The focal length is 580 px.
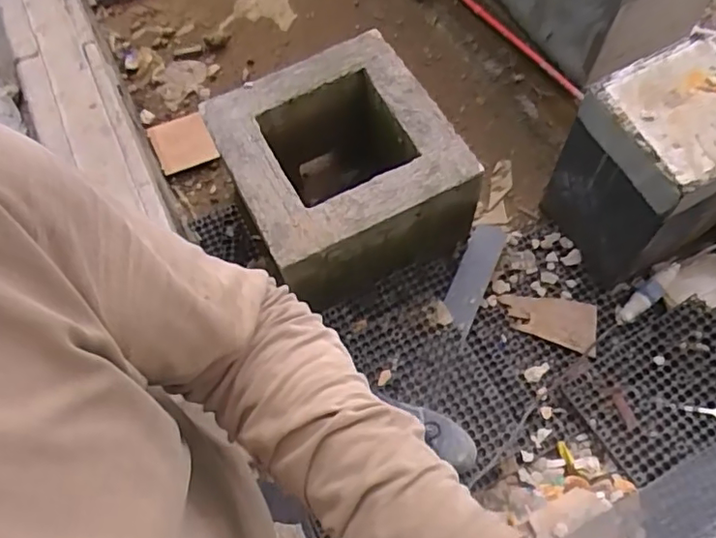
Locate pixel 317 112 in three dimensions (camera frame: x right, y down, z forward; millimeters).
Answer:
(-100, -396, 1448)

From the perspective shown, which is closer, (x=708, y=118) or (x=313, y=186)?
(x=708, y=118)

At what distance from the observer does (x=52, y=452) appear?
218 millimetres

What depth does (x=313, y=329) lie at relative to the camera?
1.244 ft

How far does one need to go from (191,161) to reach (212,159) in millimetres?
70

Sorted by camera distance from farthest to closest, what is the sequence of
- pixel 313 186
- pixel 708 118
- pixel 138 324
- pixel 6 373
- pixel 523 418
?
pixel 313 186, pixel 523 418, pixel 708 118, pixel 138 324, pixel 6 373

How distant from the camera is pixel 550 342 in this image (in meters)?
1.458

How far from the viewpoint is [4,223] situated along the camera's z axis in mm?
205

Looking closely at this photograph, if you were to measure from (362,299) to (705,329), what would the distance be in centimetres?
84.5

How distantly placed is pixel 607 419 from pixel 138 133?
4.934ft

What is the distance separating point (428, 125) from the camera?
4.299 ft

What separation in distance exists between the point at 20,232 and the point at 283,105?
1.225 m

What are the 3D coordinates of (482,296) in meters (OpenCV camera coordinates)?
(0.321, 0.069, 1.502)

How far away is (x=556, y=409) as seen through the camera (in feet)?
4.579

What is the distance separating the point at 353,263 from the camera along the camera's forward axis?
1.468m

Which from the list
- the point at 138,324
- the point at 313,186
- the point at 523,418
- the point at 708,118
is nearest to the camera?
the point at 138,324

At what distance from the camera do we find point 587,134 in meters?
1.283

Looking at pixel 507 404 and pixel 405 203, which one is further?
pixel 507 404

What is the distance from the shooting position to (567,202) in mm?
1479

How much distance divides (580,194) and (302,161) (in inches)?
29.34

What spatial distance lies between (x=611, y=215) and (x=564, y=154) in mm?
186

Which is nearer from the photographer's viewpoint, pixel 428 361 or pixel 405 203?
pixel 405 203

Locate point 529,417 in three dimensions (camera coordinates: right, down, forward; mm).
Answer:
(404, 346, 1387)
